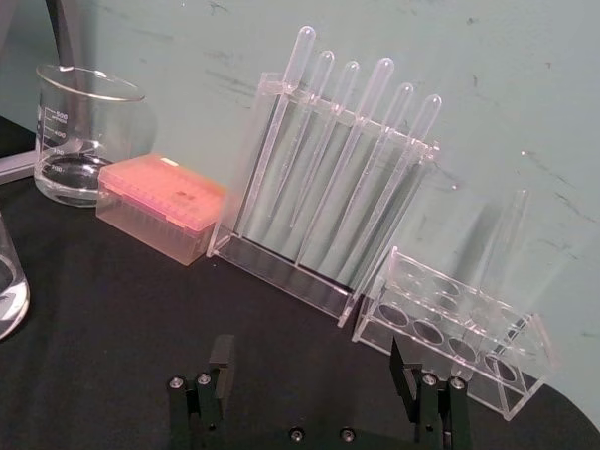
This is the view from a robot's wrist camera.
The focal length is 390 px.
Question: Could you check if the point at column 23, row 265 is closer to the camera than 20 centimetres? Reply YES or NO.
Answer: NO

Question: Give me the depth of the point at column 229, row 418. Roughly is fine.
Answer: It's roughly 26 centimetres from the lens.

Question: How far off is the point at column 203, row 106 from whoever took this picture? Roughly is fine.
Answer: It's roughly 42 centimetres from the lens.

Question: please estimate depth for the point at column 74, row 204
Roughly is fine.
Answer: Its depth is about 39 centimetres.

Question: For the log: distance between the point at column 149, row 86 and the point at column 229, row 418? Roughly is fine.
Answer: My estimate is 35 centimetres.

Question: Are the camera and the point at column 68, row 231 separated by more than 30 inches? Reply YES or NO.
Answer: NO

